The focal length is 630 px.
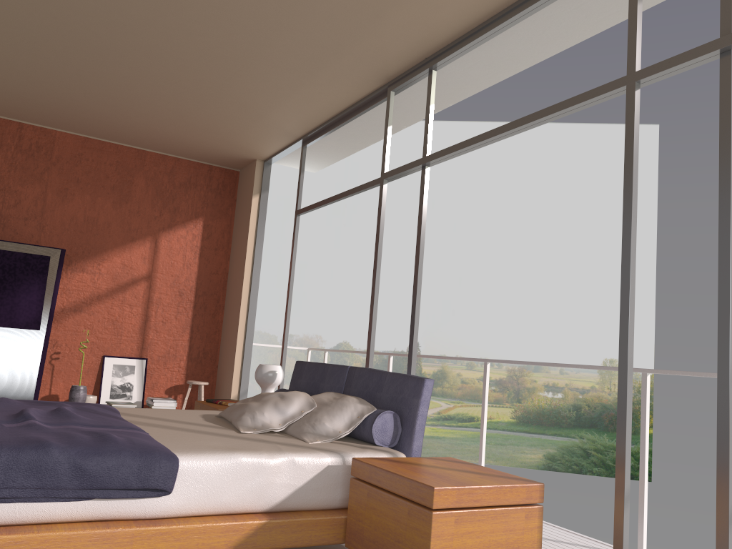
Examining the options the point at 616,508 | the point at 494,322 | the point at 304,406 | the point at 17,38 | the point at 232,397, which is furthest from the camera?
the point at 494,322

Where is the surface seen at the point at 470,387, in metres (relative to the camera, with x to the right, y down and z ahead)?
(3.79, 4.07, 22.94)

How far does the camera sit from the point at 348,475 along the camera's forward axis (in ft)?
9.69

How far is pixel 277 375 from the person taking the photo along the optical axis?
4.88 m

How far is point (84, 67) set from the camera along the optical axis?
202 inches

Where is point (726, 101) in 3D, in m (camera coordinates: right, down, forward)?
(1.46, -0.70, 2.56)

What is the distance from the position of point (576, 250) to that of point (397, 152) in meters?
7.66

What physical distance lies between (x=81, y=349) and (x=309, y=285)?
17.8 meters

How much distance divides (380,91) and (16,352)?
13.7 feet

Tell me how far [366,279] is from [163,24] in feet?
65.4

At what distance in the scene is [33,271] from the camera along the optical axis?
6.15m

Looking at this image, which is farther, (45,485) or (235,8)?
(235,8)

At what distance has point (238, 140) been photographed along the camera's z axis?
662cm

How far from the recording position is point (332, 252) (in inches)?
965

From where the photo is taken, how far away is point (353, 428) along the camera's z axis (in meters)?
3.31

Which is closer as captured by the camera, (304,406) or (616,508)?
(616,508)

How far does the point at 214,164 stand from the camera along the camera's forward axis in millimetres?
7545

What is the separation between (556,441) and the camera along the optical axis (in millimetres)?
22200

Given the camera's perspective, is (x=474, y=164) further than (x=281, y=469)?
Yes

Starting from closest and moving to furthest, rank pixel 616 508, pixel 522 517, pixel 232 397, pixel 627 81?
pixel 522 517 → pixel 616 508 → pixel 627 81 → pixel 232 397

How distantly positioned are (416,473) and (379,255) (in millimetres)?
2373

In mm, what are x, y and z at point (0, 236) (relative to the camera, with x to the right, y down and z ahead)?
(-3688, -379, 6394)

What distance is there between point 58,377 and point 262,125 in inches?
132
